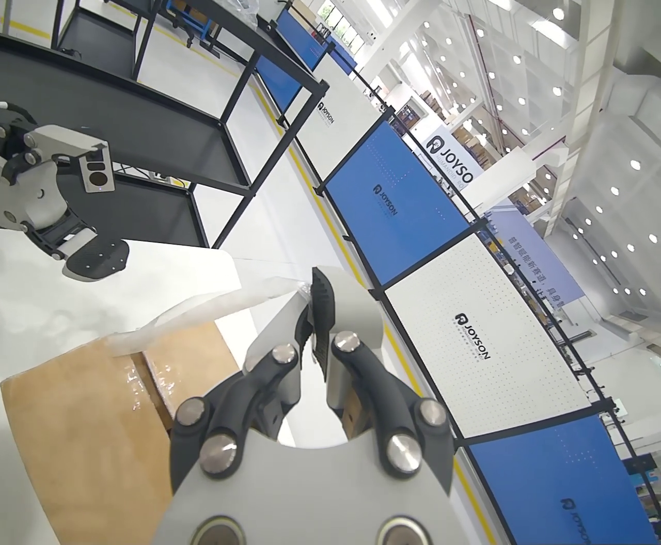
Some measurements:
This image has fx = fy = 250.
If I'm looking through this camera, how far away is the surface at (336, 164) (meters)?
2.613 meters
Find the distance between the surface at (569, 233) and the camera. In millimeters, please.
4673 millimeters
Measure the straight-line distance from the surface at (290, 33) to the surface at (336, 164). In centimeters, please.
227.0 centimeters
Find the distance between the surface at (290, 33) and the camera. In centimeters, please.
314.9 centimeters
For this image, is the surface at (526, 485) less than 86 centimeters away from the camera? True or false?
false
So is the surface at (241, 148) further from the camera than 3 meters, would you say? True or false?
false
